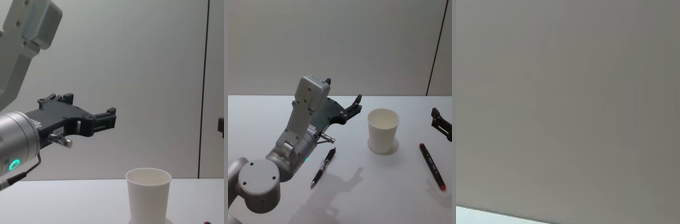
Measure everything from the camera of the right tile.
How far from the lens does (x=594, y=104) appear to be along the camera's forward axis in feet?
1.842

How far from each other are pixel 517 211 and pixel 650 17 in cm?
37.2

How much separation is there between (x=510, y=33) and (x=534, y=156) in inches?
6.94

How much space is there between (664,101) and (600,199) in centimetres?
18.3

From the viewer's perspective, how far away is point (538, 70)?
57.8cm

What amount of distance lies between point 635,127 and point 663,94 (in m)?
0.059

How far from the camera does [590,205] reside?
62.1 centimetres

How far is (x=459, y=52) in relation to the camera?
621 millimetres

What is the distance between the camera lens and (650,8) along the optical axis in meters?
0.487

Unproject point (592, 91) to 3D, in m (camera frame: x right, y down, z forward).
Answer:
(0.033, -0.026, 0.556)

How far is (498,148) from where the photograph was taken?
25.74 inches

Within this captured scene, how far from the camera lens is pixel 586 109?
0.569m

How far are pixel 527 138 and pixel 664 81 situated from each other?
22.1 cm

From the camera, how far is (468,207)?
2.365ft

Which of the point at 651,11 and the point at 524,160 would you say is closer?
the point at 651,11

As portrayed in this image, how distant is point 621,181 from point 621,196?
0.081 ft

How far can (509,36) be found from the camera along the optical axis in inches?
22.82

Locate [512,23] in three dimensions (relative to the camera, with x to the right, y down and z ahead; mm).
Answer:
(-69, -114, 571)

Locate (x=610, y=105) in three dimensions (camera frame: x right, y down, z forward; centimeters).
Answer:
(5.5, -0.8, 55.2)
